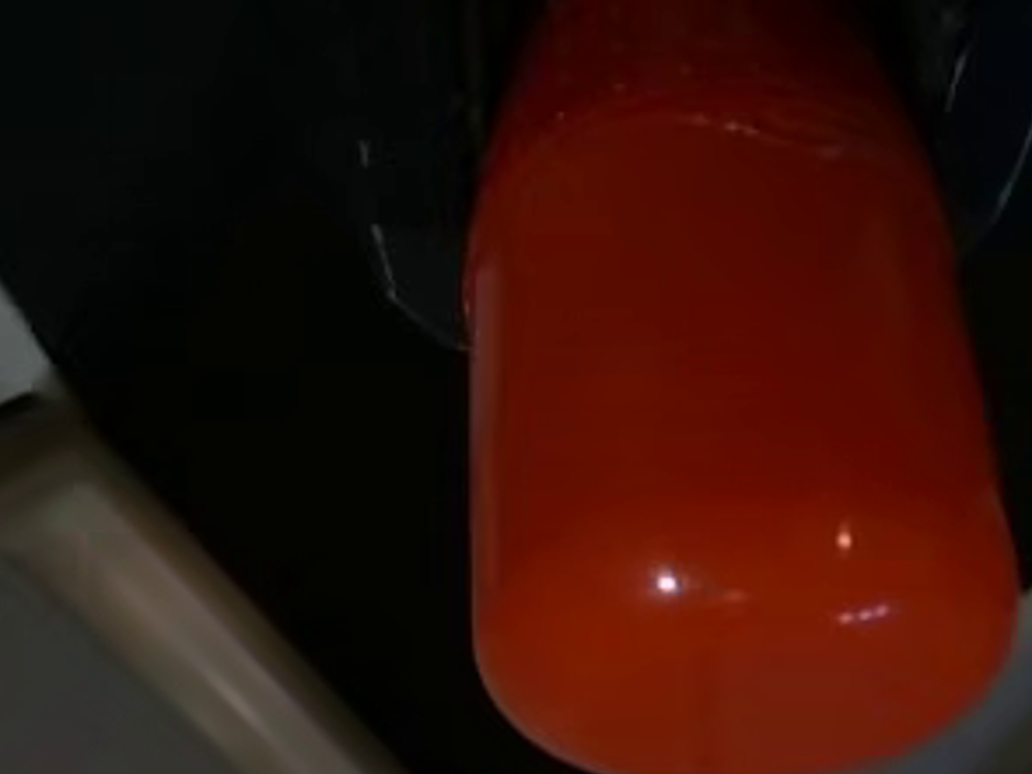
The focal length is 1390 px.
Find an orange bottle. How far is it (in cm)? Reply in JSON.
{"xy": [750, 572], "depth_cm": 6.1}
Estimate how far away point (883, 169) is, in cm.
6.6
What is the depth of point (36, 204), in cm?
68.9
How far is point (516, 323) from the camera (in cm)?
6.7
